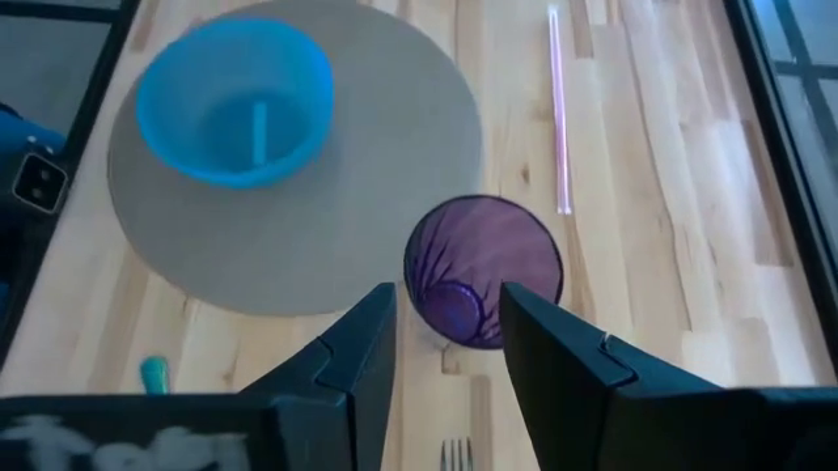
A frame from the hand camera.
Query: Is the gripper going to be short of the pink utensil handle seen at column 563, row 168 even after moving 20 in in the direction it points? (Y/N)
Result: N
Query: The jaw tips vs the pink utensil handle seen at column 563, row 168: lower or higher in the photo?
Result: lower
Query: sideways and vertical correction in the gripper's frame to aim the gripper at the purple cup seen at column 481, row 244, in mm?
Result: right 29 mm and down 44 mm
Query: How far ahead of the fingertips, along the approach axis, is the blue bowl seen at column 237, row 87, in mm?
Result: 369 mm
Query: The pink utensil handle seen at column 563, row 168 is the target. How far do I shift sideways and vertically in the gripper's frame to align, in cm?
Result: right 14.2 cm and down 3.8 cm
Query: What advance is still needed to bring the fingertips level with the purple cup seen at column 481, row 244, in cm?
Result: 15.0 cm
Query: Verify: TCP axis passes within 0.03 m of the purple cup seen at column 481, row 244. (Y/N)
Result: N
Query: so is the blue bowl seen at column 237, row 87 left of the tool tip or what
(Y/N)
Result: Y
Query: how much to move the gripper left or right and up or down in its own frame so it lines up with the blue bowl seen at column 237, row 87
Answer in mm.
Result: left 197 mm and up 42 mm
